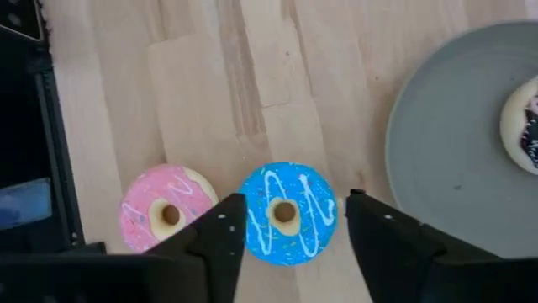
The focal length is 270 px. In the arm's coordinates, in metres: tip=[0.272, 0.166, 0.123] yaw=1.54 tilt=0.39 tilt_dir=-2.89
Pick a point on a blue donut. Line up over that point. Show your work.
Blue donut: at (288, 214)
Spot straight below the gripper: (298, 179)
Error right in the image ≈ -0.008 m
Error up in the image ≈ -0.028 m
Image right, in the arm's axes = (cos(yaw), sin(yaw)) = (cos(1.54), sin(1.54)) = (0.031, 1.000)
Image up, in the arm's axes = (-sin(yaw), cos(yaw)) = (-1.000, 0.031)
Move = error right × image right + error up × image up = -0.008 × (0.031, 1.000) + (-0.028) × (-1.000, 0.031) = (0.028, -0.009) m
New position = tip + move = (0.272, 0.166) + (0.028, -0.009) = (0.300, 0.157) m
Length of the move = √(0.028² + (-0.009)²) = 0.029 m
Lined up to begin with (within 0.02 m)? 0.029 ≥ 0.02, so no
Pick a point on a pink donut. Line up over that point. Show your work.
Pink donut: at (166, 213)
Spot straight below the gripper: (298, 179)
Error right in the image ≈ -0.108 m
Error up in the image ≈ -0.029 m
Image right, in the arm's axes = (cos(yaw), sin(yaw)) = (cos(1.54), sin(1.54)) = (0.031, 1.000)
Image up, in the arm's axes = (-sin(yaw), cos(yaw)) = (-1.000, 0.031)
Move = error right × image right + error up × image up = -0.108 × (0.031, 1.000) + (-0.029) × (-1.000, 0.031) = (0.026, -0.109) m
New position = tip + move = (0.272, 0.166) + (0.026, -0.109) = (0.298, 0.057) m
Length of the move = √(0.026² + (-0.109)²) = 0.112 m
Lined up to begin with (within 0.02 m)? 0.112 ≥ 0.02, so no
